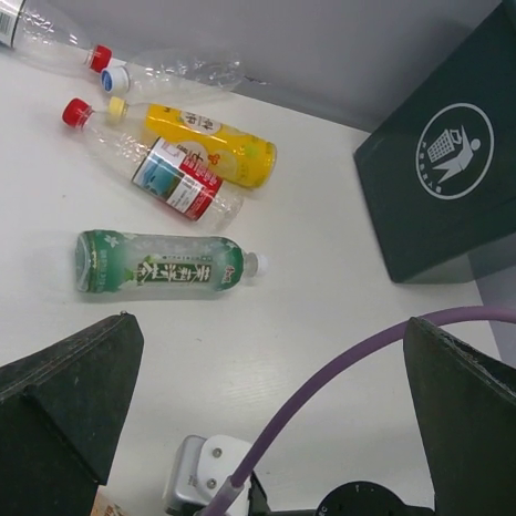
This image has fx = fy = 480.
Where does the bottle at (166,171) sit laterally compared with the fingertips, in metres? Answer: 0.137 metres left
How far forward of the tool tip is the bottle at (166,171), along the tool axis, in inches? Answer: 14.1 inches
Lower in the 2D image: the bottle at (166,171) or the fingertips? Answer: the fingertips
